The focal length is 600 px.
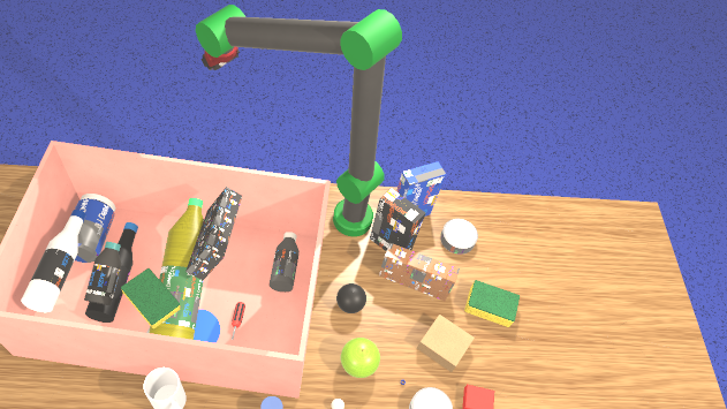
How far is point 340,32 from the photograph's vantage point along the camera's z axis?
1053 mm

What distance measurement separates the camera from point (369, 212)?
1.47 metres

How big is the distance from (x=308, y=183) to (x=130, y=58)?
181.5 cm

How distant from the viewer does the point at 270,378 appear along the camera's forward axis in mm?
1139

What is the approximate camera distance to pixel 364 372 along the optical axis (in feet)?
4.00

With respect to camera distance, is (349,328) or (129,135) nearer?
(349,328)

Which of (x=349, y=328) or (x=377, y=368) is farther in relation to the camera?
(x=349, y=328)

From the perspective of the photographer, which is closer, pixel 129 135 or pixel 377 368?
pixel 377 368

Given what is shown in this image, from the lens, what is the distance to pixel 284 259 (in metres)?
1.34

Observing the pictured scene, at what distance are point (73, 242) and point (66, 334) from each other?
0.767 feet

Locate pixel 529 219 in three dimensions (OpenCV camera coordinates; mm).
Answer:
(417, 39, 1558)

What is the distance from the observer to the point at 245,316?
51.47 inches

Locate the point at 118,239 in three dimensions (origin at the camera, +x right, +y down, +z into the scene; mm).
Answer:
(-574, 80, 1374)

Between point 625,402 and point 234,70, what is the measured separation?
2.09m

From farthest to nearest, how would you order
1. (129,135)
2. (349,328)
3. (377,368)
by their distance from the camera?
1. (129,135)
2. (349,328)
3. (377,368)

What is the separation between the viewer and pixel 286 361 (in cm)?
105.3

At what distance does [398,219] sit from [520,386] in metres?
0.44

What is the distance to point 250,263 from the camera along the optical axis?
4.537ft

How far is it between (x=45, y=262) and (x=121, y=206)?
27.8 cm

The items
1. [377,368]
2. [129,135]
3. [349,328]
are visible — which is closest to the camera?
[377,368]

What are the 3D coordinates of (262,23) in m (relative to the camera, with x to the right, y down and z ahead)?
(-0.189, -0.336, 1.125)

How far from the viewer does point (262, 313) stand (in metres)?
1.31

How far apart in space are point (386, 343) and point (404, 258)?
19.1cm
